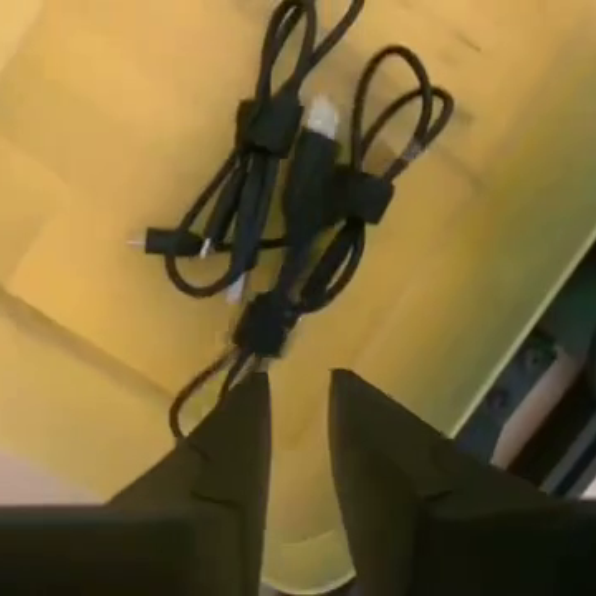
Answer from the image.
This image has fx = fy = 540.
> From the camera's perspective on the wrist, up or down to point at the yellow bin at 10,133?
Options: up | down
up
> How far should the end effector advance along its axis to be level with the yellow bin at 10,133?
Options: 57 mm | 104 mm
104 mm
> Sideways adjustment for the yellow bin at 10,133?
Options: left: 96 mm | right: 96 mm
left: 96 mm
